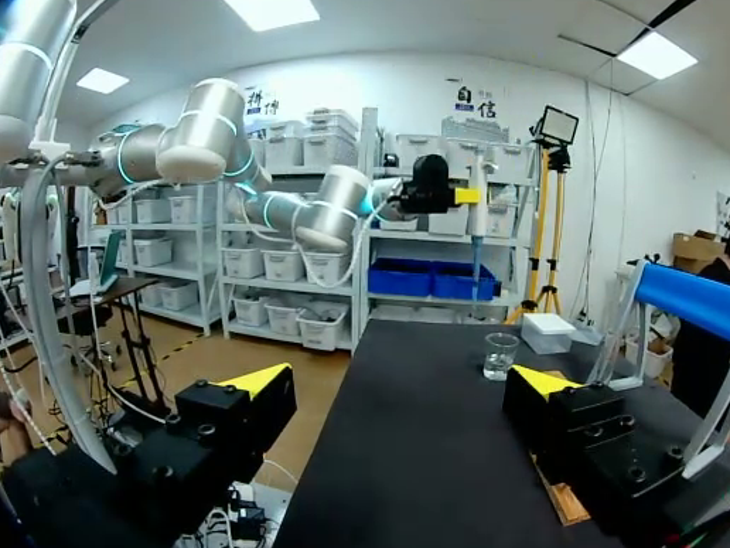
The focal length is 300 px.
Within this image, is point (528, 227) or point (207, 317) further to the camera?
point (207, 317)

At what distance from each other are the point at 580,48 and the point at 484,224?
2530mm

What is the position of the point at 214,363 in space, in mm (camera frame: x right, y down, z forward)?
(-1132, 656, 1946)

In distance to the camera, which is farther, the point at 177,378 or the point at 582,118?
the point at 582,118

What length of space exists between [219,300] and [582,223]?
3419 mm

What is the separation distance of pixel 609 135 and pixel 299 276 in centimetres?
316.8

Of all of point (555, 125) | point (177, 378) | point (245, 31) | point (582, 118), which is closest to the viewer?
point (555, 125)

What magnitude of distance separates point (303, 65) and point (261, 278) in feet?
6.684

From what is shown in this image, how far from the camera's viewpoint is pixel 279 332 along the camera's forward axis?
2255mm

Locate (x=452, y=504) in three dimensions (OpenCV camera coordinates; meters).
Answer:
(0.089, 0.268, 0.257)

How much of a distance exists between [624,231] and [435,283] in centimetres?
210.6

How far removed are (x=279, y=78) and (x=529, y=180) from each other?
246.8cm

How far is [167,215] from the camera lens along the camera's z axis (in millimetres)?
2572

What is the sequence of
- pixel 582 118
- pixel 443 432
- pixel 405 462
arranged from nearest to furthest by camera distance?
1. pixel 405 462
2. pixel 443 432
3. pixel 582 118

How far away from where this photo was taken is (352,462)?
1.107 feet

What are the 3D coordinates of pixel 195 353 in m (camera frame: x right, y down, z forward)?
(-1.362, 0.628, 2.048)

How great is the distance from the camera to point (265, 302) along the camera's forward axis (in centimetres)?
232.2

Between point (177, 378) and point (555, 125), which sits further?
point (177, 378)

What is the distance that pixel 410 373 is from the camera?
0.576m

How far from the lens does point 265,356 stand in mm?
2131

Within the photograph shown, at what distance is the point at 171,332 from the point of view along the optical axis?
92.47 inches

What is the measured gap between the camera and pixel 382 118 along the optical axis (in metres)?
2.314

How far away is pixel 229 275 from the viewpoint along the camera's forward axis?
2.253m
